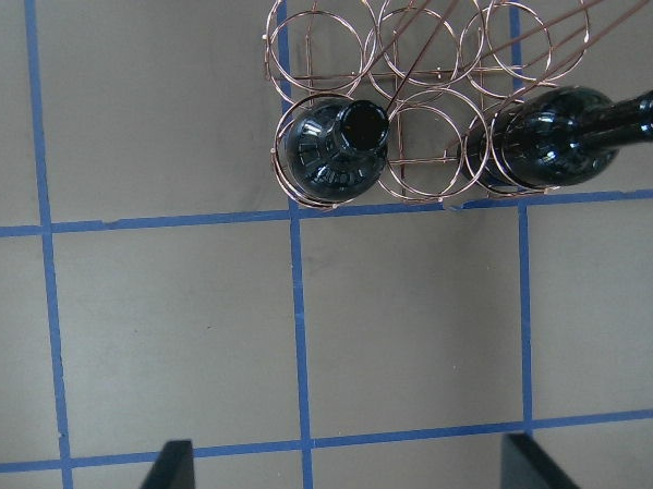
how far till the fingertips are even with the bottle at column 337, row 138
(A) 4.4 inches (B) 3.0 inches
A
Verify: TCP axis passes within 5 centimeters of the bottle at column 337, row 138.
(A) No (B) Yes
A
